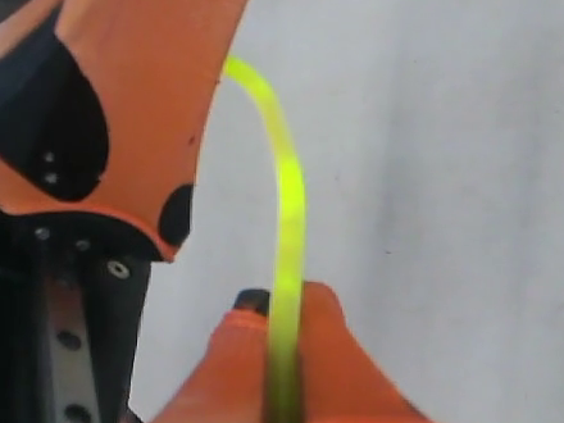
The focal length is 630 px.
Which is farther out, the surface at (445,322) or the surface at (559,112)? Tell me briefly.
The more distant is the surface at (445,322).

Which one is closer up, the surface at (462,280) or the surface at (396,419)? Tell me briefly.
The surface at (396,419) is closest.

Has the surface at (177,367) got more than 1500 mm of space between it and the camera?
No.

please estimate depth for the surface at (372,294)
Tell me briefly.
About 451 mm from the camera.

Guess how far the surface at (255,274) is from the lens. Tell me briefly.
Roughly 595 mm from the viewpoint.

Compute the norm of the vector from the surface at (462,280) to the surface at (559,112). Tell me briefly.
Somewhere around 112 mm.

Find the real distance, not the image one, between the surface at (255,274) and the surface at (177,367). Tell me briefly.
That's roughly 205 mm.

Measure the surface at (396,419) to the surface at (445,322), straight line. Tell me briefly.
Somewhere around 327 mm.

